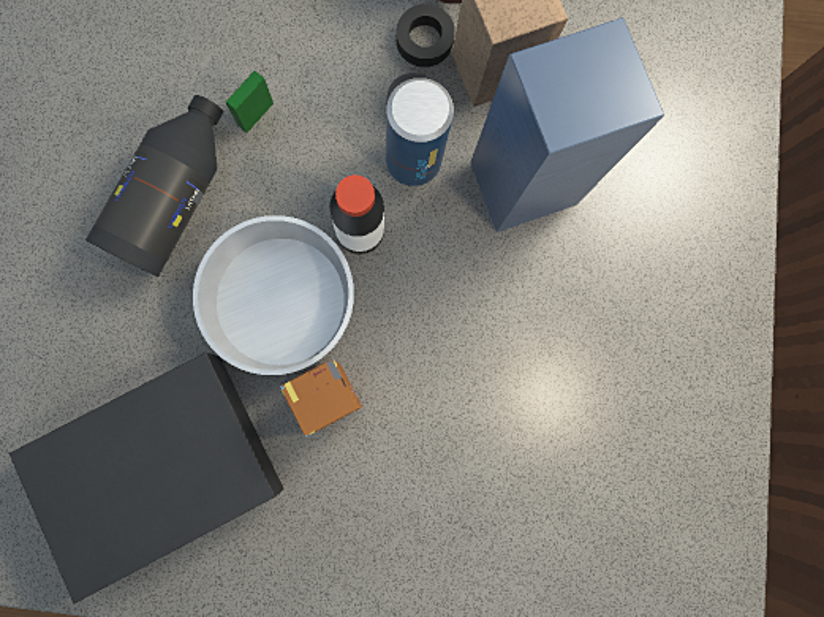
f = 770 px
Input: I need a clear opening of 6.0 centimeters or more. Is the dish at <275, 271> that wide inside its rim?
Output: Yes.
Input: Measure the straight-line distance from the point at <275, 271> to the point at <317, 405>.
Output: 17.1 centimeters.
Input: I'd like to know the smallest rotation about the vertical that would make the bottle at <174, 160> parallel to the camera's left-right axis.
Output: 64°.
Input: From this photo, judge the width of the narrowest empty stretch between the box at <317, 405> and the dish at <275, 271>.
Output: 0.9 centimeters.
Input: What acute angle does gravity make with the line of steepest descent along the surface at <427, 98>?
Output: 90°.
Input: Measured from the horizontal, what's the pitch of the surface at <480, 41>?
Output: 90°.
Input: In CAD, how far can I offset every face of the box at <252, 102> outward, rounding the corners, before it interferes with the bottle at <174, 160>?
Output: 0.7 centimeters.
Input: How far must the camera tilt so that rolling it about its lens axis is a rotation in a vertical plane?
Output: 83°.
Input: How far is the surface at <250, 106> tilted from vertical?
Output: 1°.
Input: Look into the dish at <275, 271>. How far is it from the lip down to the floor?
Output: 4.6 centimeters.
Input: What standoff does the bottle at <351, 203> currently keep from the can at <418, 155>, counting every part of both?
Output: 3.7 centimeters.
